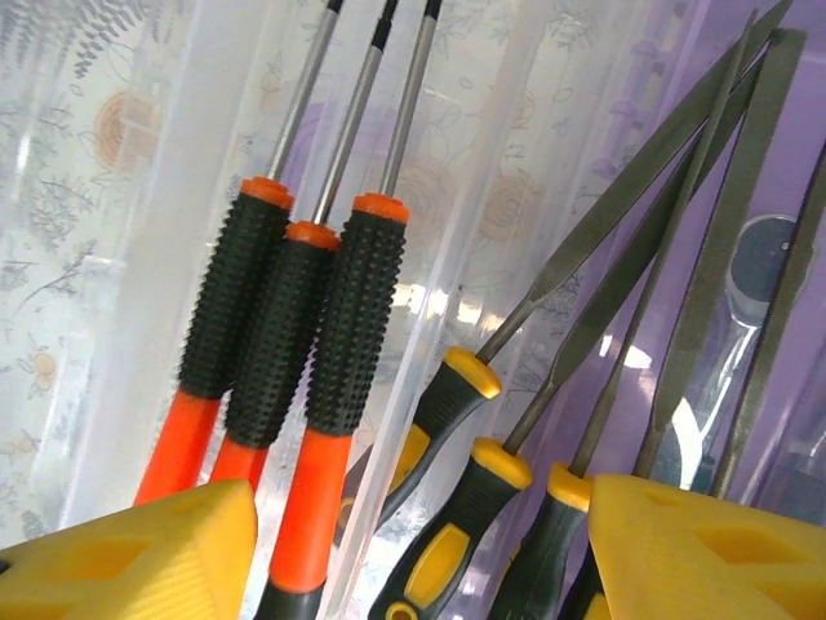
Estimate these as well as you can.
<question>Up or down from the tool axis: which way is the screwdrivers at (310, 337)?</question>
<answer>Go up.</answer>
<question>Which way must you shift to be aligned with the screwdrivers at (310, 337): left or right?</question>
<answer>Left, as far as I can tell.</answer>
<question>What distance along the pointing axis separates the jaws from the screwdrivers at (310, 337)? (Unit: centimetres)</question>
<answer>1.8 centimetres in the pointing direction.</answer>
